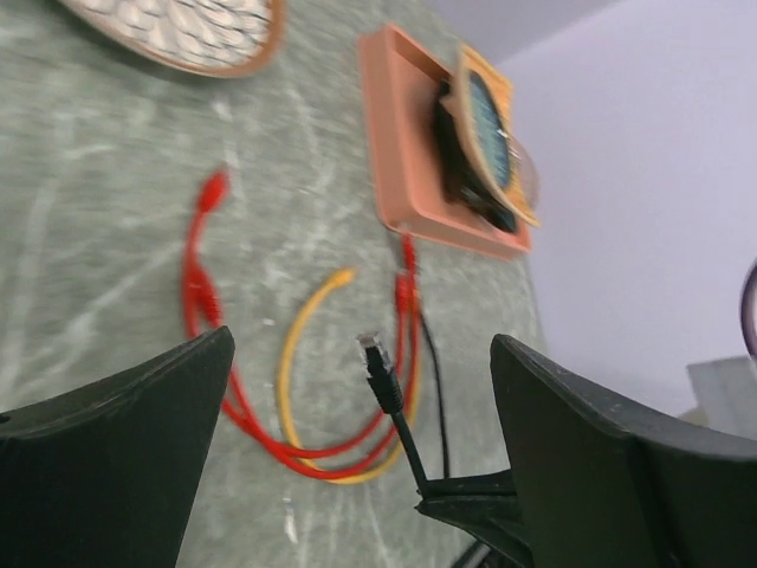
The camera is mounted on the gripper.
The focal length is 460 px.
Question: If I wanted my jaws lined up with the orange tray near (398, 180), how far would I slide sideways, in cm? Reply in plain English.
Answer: Compared with the fingertips, the orange tray near (398, 180) sits off to the side by 2.3 centimeters right.

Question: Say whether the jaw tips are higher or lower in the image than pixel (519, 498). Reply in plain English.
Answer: The jaw tips are higher in the image.

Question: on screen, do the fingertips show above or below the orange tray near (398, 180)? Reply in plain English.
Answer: The fingertips appear below the orange tray near (398, 180) in the picture.

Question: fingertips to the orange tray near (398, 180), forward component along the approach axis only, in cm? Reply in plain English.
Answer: Along the tool axis, the orange tray near (398, 180) sits beyond the tool tip by 29.4 centimeters.

